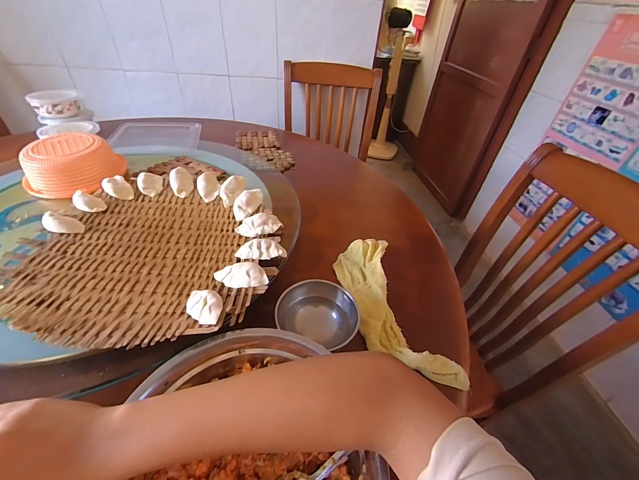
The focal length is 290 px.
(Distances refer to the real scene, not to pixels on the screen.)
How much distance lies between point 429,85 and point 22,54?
2537 millimetres

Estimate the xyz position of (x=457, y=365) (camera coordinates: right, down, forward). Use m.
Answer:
(0.188, 0.171, 0.389)

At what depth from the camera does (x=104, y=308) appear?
1.132 ft

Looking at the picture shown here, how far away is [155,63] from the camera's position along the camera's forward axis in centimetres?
115.2

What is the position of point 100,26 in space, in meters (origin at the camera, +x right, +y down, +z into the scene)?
(-0.807, -0.783, 1.051)

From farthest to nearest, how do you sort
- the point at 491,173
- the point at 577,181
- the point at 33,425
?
1. the point at 491,173
2. the point at 577,181
3. the point at 33,425

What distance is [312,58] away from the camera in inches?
47.27

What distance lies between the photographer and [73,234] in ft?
1.48

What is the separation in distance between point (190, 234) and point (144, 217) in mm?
99

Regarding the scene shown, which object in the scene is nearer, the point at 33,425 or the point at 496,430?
the point at 33,425

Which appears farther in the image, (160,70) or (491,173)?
(491,173)

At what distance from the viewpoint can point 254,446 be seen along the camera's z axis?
0.20 m

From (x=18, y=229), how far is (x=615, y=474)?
187.9 cm

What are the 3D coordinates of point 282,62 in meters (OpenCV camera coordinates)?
(-0.156, -0.742, 1.200)

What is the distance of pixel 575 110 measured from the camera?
1250 mm

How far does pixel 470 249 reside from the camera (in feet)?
2.81

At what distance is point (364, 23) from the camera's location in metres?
1.14

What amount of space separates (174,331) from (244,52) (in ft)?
4.01

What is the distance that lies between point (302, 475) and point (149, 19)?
4.740 ft

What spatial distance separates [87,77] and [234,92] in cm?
57.1

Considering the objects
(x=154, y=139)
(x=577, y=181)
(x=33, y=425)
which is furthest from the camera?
(x=154, y=139)

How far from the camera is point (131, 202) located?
1.730 feet

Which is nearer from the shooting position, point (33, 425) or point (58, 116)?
point (33, 425)
